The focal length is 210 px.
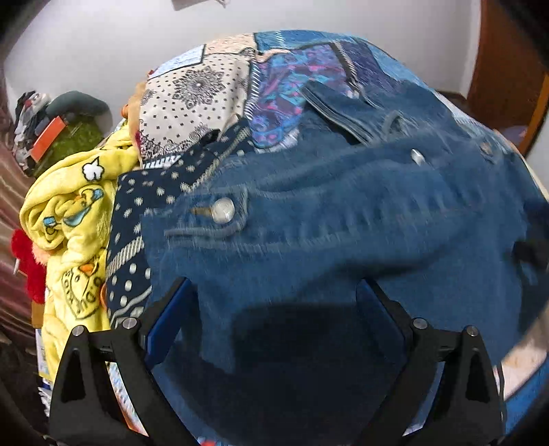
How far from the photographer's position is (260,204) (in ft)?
0.431

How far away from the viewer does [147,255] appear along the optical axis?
0.166m

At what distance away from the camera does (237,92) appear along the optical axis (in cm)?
34.4

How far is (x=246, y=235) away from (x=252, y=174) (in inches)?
2.58

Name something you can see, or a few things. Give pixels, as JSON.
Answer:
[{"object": "yellow duck blanket", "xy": [69, 219]}]

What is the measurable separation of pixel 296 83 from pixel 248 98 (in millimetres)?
96

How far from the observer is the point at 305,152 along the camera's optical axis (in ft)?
0.562

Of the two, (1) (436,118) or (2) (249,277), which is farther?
(1) (436,118)

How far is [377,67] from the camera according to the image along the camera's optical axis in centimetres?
33.7

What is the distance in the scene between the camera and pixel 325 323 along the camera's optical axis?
10.0 centimetres

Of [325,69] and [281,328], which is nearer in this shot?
[281,328]

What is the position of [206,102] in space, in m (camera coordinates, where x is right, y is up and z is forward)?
(-0.125, 0.218, 0.329)

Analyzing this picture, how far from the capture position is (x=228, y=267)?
0.399 ft

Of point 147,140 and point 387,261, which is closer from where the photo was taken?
point 387,261

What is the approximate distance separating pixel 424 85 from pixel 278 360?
0.685 meters

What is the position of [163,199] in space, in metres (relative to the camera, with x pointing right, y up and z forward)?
(-0.125, 0.024, 0.213)

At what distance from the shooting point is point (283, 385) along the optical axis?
8.7 centimetres
